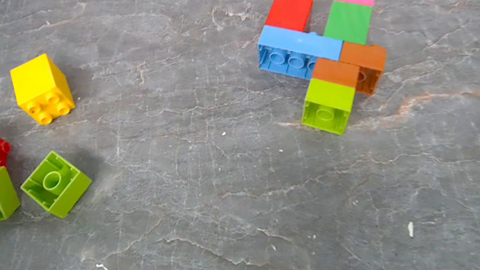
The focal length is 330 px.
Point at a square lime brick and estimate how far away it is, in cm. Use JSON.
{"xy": [57, 183], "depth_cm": 25.2}
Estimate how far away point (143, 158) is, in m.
0.265
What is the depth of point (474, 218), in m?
0.219
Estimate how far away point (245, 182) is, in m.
0.247
